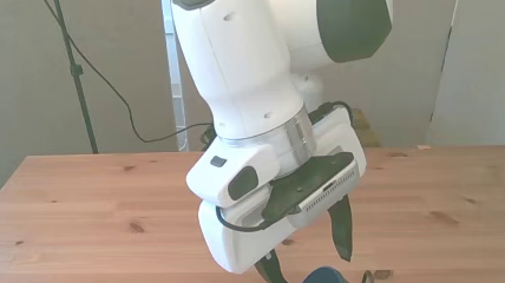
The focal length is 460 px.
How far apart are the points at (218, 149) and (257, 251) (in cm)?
10.9
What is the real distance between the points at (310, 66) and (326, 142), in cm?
7.7
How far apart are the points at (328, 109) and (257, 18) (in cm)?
14.7
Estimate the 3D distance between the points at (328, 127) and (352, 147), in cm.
4.1
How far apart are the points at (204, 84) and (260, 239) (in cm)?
16.2
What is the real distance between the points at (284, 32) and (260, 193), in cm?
15.2
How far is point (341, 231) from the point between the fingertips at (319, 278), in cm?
6.3
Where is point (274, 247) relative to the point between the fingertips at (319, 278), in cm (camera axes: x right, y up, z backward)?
-5.9, 4.6, 6.4
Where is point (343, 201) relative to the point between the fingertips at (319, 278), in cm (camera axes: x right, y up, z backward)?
2.3, 9.3, 2.6
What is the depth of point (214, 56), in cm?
37.3
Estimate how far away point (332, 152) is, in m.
0.484
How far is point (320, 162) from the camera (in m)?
0.479
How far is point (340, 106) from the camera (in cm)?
49.1
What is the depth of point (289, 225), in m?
0.474
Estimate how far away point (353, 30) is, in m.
0.406
